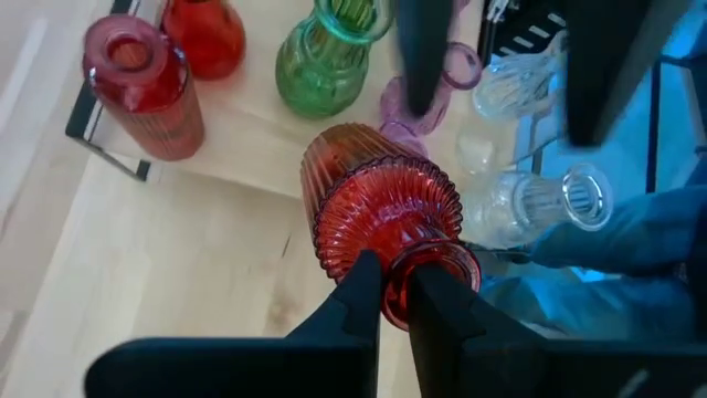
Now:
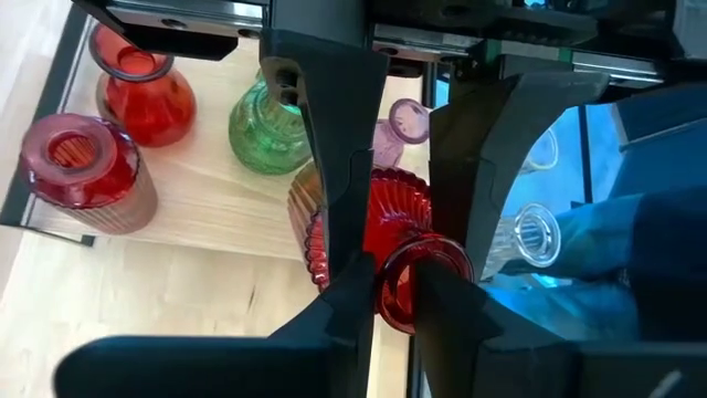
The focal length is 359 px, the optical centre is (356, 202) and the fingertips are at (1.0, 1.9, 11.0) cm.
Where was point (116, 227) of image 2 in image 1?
[163, 148]
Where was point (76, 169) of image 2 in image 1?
[130, 71]
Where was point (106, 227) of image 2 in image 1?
[155, 148]
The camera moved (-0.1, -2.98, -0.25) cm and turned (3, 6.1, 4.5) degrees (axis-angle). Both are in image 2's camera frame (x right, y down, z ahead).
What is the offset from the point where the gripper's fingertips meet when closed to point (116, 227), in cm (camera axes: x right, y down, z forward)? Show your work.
Same point in image 1: (163, 148)
Lens distortion: small
Corrected for the turn = (163, 148) rotated by (-3, -6.1, -4.5) degrees = (109, 182)
Disparity in y = 182 − 227 = -45 px
Pixels from centre = 182 − 202 = -20 px
Depth = (focal length × move down − pixels from centre × move ahead) / disparity = (359 × (-2.98) − (-20) × (-0.25)) / (-45) = (-1069.82 − 5) / (-45) = -1074.82 / (-45) = 23.9 cm
Right of the camera ≈ -16.2 cm
Down from the camera ≈ 1.7 cm
Offset = (right, down, depth) − fingertips = (-16.2, 1.7, 23.9) − (1.0, 1.9, 11.0) = (-17.2, -0.2, 12.9) cm
Would the fingertips close on that exact spot? no
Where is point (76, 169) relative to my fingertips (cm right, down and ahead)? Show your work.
Same point in image 1: (130, 71)
Lens distortion: small
Corrected for the turn = (130, 71) rotated by (-3, -6.1, -4.5) degrees = (67, 103)
Disparity in y = 103 − 169 = -66 px
Pixels from centre = 103 − 202 = -99 px
Depth = (focal length × move down − pixels from centre × move ahead) / disparity = (359 × (-2.98) − (-99) × (-0.25)) / (-66) = (-1069.82 − 24.75) / (-66) = -1094.57 / (-66) = 16.6 cm
Right of the camera ≈ -13.2 cm
Down from the camera ≈ -1.5 cm
Offset = (right, down, depth) − fingertips = (-13.2, -1.5, 16.6) − (1.0, 1.9, 11.0) = (-14.2, -3.4, 5.6) cm
Would the fingertips close on that exact spot? no
